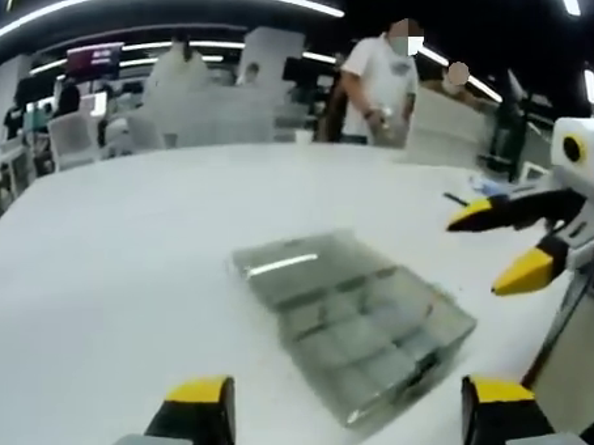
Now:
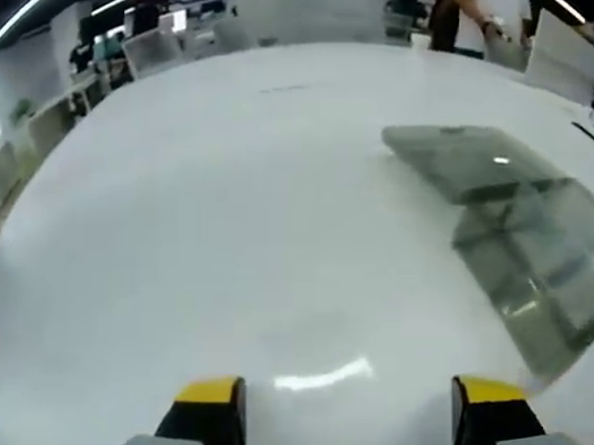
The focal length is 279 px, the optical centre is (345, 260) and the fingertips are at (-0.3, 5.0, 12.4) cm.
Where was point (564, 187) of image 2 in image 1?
[392, 276]
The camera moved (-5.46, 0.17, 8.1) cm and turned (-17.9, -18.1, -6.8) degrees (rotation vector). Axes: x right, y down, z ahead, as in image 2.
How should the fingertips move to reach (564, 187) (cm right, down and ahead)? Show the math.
Match in image 1: (392, 276)
Lens distortion: too large to triangulate
Depth ≈ 19.9 cm
Right of the camera ≈ 21.1 cm
Down from the camera ≈ -6.9 cm
Offset = (right, down, depth) - fingertips = (21.1, -6.9, 19.9) - (-0.3, 5.0, 12.4) = (21.4, -11.9, 7.5) cm
Would closing now pinch that exact spot? no
